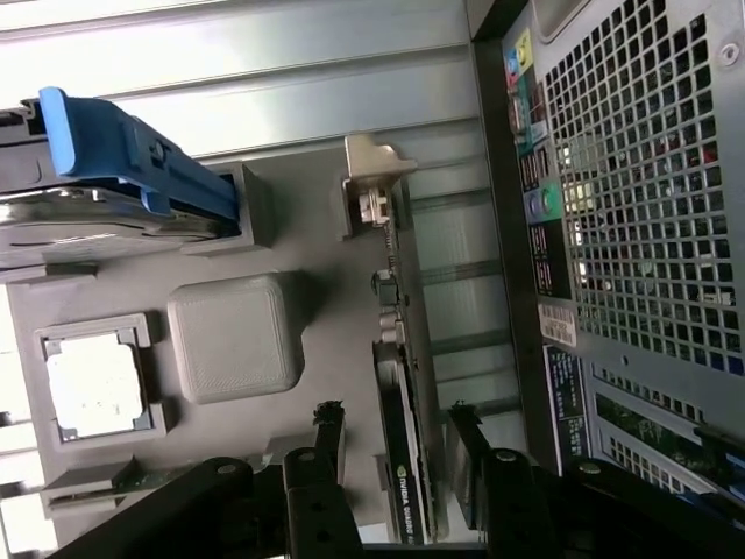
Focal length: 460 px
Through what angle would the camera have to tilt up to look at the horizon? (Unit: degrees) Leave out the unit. 87
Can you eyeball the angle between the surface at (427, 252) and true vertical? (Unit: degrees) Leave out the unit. 90
